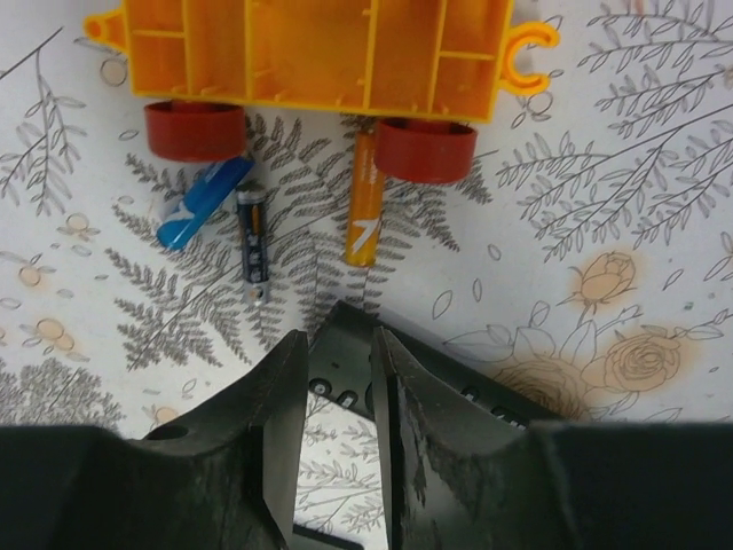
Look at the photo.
Question: How far the fingers are from the blue battery at [213, 188] (millimetres)?
Answer: 63 mm

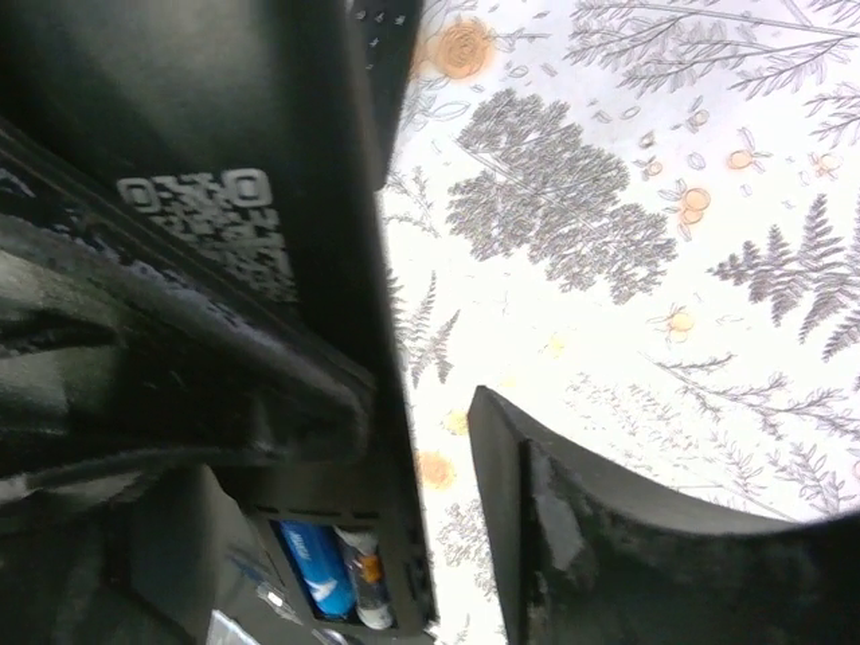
Question: How far the fingers are from the remote control (millimetres)?
Answer: 249 mm

